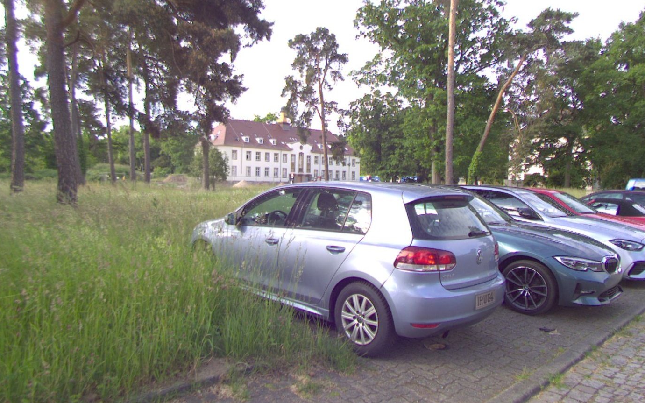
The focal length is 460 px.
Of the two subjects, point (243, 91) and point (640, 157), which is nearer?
point (243, 91)

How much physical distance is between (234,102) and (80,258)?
19.1 feet

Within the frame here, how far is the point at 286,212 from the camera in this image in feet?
16.2

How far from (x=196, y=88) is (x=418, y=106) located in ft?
152

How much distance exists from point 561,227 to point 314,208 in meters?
3.80

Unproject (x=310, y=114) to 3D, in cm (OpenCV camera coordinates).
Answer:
(-161, -1158, 6391)

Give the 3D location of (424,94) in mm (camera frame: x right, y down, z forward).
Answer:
(11032, -11147, 50161)

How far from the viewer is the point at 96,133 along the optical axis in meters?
51.1

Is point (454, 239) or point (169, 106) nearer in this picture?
point (454, 239)

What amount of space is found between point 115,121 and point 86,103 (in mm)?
851

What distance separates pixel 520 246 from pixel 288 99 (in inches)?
2233

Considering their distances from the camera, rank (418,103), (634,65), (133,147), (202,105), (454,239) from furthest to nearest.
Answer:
(634,65) > (418,103) > (133,147) > (202,105) > (454,239)

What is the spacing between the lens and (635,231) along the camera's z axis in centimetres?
751

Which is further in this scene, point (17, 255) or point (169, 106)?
point (169, 106)

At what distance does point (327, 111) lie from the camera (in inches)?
2531

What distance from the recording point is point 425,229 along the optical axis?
13.0ft

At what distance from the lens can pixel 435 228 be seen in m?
4.21

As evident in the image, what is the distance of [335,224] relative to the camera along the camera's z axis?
4.59 metres

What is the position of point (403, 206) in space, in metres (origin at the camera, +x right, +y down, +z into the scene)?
(0.70, 0.04, 4.04)

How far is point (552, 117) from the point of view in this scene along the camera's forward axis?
59228 mm

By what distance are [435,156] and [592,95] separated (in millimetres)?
31844

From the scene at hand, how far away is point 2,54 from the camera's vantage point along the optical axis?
21.8ft

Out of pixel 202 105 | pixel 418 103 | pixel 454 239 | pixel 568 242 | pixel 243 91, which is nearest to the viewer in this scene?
pixel 454 239
